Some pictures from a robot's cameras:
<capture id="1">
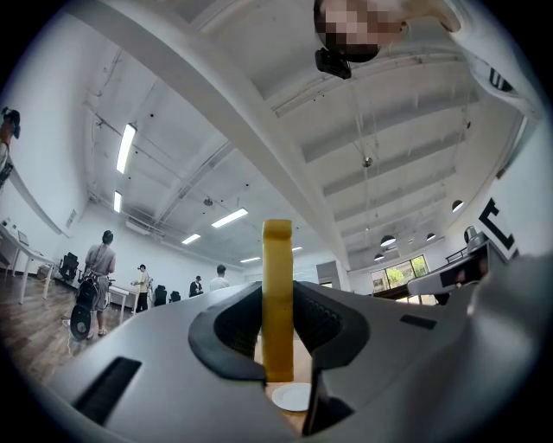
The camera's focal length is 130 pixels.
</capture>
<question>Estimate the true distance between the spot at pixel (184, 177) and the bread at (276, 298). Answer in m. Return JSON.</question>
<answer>{"answer_m": 3.55}</answer>
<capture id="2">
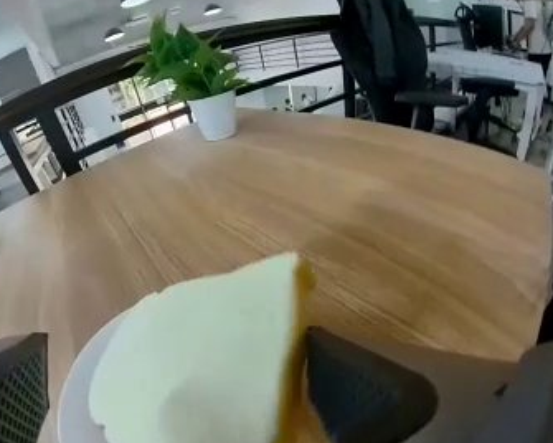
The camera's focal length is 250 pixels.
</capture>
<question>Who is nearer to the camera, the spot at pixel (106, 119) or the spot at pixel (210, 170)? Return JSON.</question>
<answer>{"answer": "spot at pixel (210, 170)"}</answer>
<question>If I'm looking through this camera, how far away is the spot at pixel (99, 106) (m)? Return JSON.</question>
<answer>{"answer_m": 5.09}</answer>
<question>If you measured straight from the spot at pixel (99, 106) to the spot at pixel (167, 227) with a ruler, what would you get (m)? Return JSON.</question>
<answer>{"answer_m": 7.23}</answer>
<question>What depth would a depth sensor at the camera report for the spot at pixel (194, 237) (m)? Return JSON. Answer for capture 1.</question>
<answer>{"answer_m": 3.93}</answer>
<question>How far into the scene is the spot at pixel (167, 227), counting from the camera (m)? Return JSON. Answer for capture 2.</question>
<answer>{"answer_m": 0.28}</answer>
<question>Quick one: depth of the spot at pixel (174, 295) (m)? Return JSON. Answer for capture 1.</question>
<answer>{"answer_m": 4.02}</answer>
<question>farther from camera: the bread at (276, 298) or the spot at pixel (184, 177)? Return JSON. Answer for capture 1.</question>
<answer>{"answer": "spot at pixel (184, 177)"}</answer>
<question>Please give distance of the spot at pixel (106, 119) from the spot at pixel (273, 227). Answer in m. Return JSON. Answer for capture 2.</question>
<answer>{"answer_m": 7.24}</answer>
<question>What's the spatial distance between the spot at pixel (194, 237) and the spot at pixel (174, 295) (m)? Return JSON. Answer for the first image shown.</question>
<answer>{"answer_m": 2.78}</answer>
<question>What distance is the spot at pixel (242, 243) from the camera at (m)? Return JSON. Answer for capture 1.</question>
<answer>{"answer_m": 6.13}</answer>
